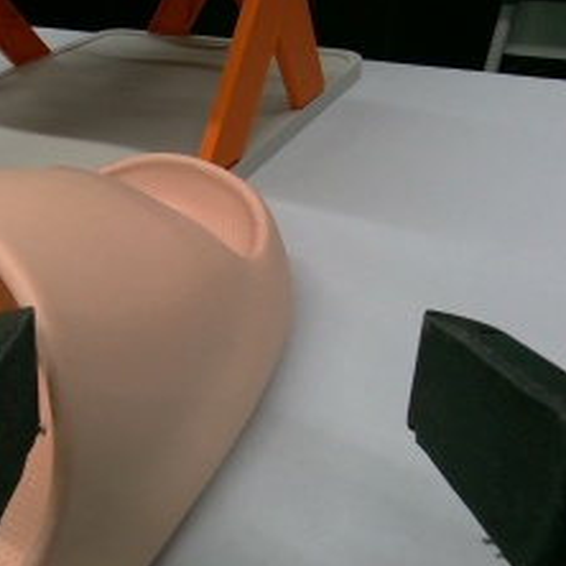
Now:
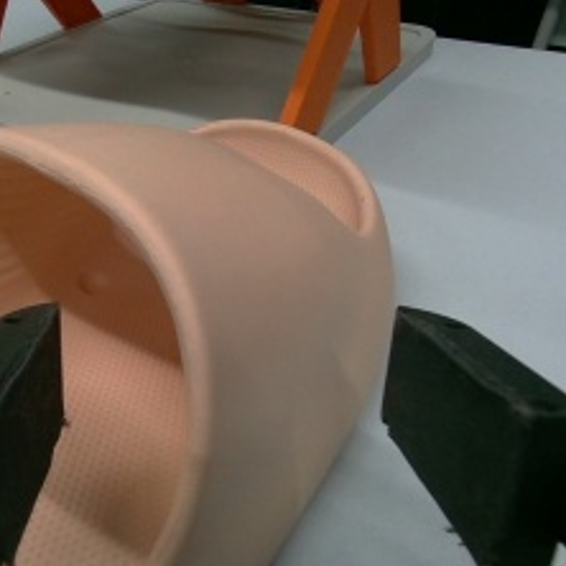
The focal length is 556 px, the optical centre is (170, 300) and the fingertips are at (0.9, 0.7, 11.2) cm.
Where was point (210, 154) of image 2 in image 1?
[101, 196]
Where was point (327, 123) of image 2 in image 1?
[250, 150]
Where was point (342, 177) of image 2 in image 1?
[244, 205]
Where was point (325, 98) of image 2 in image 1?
[244, 125]
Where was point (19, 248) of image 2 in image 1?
out of view
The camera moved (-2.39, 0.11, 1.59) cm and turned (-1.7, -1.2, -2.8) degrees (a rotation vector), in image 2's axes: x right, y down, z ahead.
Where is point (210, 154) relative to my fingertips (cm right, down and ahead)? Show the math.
Same point in image 1: (101, 196)
Lens distortion: small
Corrected for the turn = (101, 196) rotated by (1.7, 1.2, 2.8) degrees = (118, 176)
Shift in x = 118 - 210 = -92 px
Pixels from centre = 118 - 170 = -52 px
Depth = (focal length * move right - pixels from centre * move ahead) / shift = (556 * (-2.39) - (-52) * 1.59) / (-92) = (-1328.84 - (-82.68)) / (-92) = -1246.16 / (-92) = 13.5 cm
Right of the camera = (x - centre x) * depth / focal length = (210 - 170) * 13.5 / 556 = 1.0 cm
Down from the camera = (y - centre y) * depth / focal length = (154 - 300) * 13.5 / 556 = -3.5 cm
From the fingertips = (right, down, depth) - fingertips = (1.0, -3.5, 13.5) - (0.9, 0.7, 11.2) = (0.1, -4.2, 2.3) cm
If I closed now, would that point be between the fingertips? no
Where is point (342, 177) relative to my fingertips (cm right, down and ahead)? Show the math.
Same point in image 1: (244, 205)
Lens distortion: small
Corrected for the turn = (244, 205) rotated by (1.7, 1.2, 2.8) degrees = (261, 192)
Shift in x = 261 - 342 = -81 px
Pixels from centre = 261 - 170 = 91 px
Depth = (focal length * move right - pixels from centre * move ahead) / shift = (556 * (-2.39) - 91 * 1.59) / (-81) = (-1328.84 - 144.69) / (-81) = -1473.53 / (-81) = 18.2 cm
Right of the camera = (x - centre x) * depth / focal length = (342 - 170) * 18.2 / 556 = 5.6 cm
Down from the camera = (y - centre y) * depth / focal length = (177 - 300) * 18.2 / 556 = -4.0 cm
From the fingertips = (right, down, depth) - fingertips = (5.6, -4.0, 18.2) - (0.9, 0.7, 11.2) = (4.7, -4.7, 7.0) cm
If I closed now, would that point be between the fingertips? no
